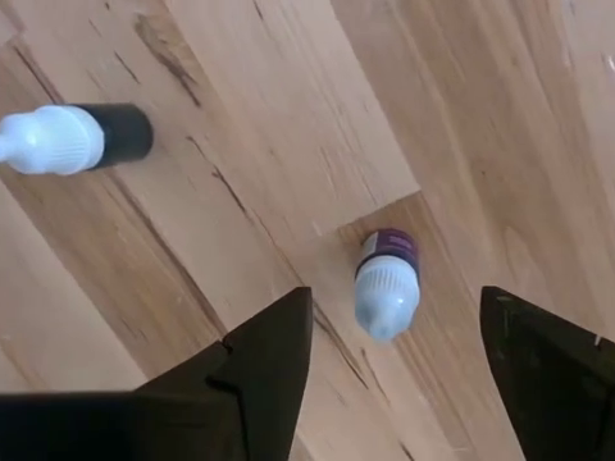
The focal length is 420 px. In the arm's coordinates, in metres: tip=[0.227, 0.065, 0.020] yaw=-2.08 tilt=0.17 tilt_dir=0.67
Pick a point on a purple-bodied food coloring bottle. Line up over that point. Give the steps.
Purple-bodied food coloring bottle: pixel (383, 282)
Where the gripper would land: (399, 302)
Error right in the picture ~ -0.004 m
Error up in the picture ~ 0.006 m
Picture right, in the arm's axes = (cos(yaw), sin(yaw)) = (cos(-2.08), sin(-2.08)) = (-0.487, -0.873)
Picture up, in the arm's axes = (-sin(yaw), cos(yaw)) = (0.873, -0.487)
Move = error right * picture right + error up * picture up = -0.004 * (-0.487, -0.873) + 0.006 * (0.873, -0.487) = (0.007, 0.001) m
New position = tip + move = (0.227, 0.065) + (0.007, 0.001) = (0.234, 0.066) m
Distance to move = sqrt(0.007**2 + 0.001**2) = 0.007 m
Already lined up (within 0.02 m)? 0.007 < 0.02, so yes
